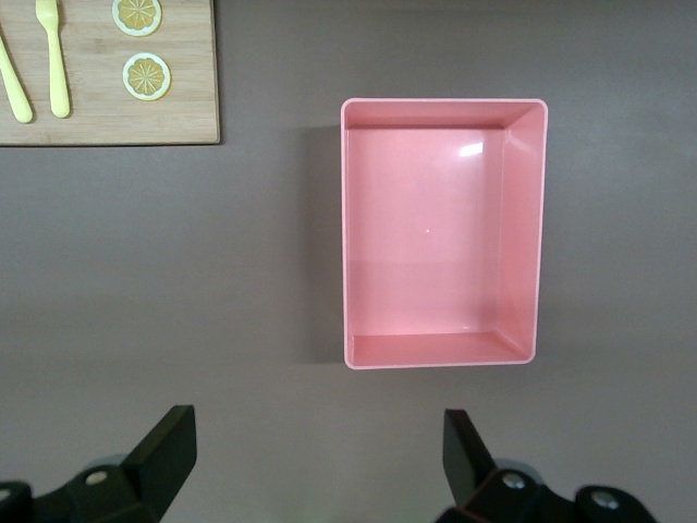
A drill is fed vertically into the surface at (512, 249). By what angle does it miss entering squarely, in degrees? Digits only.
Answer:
87
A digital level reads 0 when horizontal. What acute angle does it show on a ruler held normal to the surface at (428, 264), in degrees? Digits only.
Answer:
90
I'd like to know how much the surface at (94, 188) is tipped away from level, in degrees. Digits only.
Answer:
0
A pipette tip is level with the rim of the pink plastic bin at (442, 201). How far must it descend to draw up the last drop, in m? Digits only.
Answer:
0.096
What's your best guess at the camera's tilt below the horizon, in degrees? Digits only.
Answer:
82
